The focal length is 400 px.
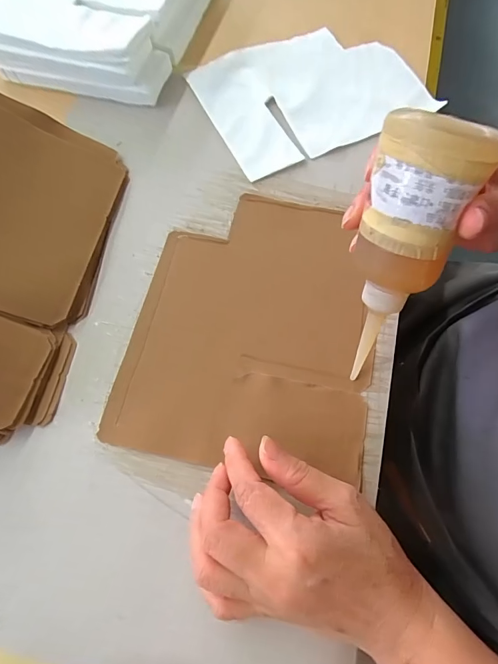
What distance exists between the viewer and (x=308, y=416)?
295 millimetres

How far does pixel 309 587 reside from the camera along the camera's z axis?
0.199m

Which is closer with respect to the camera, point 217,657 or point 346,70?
point 217,657

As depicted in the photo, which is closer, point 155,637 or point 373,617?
point 373,617

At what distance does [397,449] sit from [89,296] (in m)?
0.294

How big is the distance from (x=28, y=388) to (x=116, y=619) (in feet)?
0.554

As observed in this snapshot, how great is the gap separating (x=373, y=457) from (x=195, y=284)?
201 millimetres

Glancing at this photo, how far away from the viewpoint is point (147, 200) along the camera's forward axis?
1.269 ft

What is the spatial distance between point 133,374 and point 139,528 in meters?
0.110

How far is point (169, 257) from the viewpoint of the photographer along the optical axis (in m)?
0.358

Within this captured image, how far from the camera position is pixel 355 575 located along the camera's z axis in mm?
203

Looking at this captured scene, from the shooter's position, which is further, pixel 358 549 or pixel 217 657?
pixel 217 657

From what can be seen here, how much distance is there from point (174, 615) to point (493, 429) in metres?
0.244

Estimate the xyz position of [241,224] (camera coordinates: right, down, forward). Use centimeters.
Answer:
(-0.6, -9.9, 36.7)

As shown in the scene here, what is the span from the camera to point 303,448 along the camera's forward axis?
28.4cm

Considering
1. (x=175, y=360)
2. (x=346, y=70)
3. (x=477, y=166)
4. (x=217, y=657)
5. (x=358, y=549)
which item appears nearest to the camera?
(x=477, y=166)

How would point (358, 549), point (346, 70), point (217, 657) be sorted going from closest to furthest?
point (358, 549), point (217, 657), point (346, 70)

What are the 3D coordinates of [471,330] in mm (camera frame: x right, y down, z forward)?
(194, -1, 329)

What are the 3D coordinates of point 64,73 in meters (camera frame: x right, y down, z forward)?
(-0.185, -0.263, 0.425)

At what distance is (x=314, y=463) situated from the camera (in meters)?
0.279

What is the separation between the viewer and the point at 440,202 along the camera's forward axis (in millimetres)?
198

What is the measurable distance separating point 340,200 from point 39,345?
0.288 m

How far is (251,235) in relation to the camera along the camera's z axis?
0.361 metres
